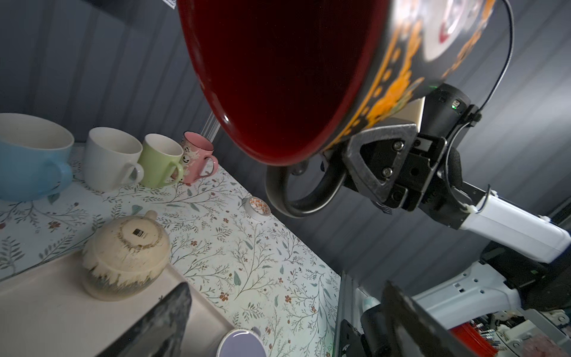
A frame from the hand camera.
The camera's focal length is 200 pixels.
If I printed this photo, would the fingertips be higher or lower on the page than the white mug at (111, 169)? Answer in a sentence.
The fingertips are lower in the photo.
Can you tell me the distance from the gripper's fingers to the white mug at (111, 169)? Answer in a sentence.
The distance separating the white mug at (111, 169) from the fingertips is 43.5 cm.
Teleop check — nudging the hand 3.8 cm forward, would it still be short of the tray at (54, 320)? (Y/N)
Y
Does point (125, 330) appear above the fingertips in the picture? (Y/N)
N.
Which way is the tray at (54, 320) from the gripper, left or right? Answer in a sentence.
The tray at (54, 320) is positioned to the gripper's left.
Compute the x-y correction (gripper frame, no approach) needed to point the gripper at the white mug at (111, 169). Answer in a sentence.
To center the white mug at (111, 169) on the tool axis, the gripper moves 32.5 cm to the left and 6.7 cm down.
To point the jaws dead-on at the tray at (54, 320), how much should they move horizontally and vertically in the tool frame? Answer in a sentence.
To line the gripper up with the tray at (54, 320) in its own frame, it should move 27.2 cm to the left and 15.8 cm down.
